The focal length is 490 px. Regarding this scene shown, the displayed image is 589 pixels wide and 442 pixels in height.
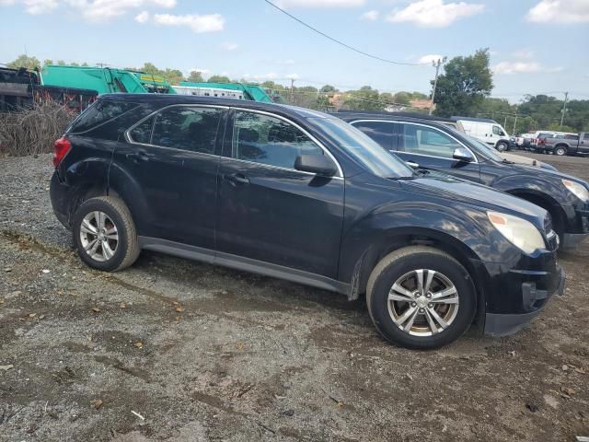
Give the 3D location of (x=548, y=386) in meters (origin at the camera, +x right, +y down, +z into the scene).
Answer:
(1.73, 1.12, 3.35)

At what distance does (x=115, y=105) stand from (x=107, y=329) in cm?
230

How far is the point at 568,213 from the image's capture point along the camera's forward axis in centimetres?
638

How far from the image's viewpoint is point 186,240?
4488 millimetres

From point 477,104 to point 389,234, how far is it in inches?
2283

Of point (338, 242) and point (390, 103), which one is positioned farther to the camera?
point (390, 103)

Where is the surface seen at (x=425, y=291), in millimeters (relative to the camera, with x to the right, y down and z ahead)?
(969, 520, 3637)

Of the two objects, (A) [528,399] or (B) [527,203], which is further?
(B) [527,203]

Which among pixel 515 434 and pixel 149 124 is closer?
pixel 515 434

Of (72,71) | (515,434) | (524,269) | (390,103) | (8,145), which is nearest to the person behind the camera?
(515,434)

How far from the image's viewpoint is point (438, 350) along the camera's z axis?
12.3 ft

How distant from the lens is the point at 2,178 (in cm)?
923

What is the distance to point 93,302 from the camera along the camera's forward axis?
4191mm

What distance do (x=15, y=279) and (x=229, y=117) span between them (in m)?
2.49

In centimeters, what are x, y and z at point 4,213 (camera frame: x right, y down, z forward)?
(-398, -11, 674)

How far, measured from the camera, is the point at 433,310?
3641mm

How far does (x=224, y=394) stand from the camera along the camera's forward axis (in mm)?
2996

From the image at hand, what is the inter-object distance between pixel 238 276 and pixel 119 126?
6.16 ft

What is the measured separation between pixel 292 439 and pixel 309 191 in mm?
1940

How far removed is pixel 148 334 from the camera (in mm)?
3697

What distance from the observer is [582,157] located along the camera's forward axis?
124ft

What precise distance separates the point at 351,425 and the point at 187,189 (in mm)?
2506

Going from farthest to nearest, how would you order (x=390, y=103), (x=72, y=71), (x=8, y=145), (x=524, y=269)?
(x=390, y=103) > (x=72, y=71) > (x=8, y=145) > (x=524, y=269)
